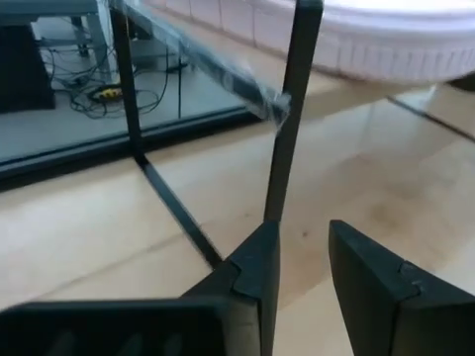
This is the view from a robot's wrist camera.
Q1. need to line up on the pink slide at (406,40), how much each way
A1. right: 37 millimetres; up: 64 millimetres

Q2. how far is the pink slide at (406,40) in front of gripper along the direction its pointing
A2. approx. 33 millimetres

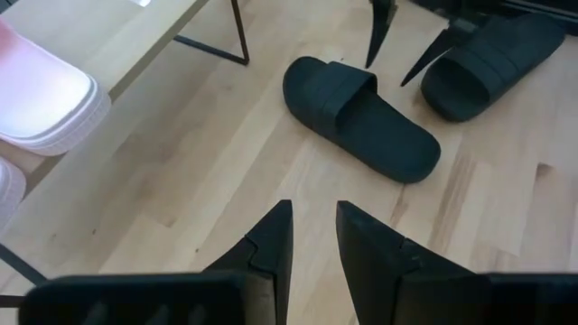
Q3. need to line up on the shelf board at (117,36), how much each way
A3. left: 193 millimetres; up: 79 millimetres

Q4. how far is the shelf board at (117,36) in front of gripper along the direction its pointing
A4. approx. 235 millimetres

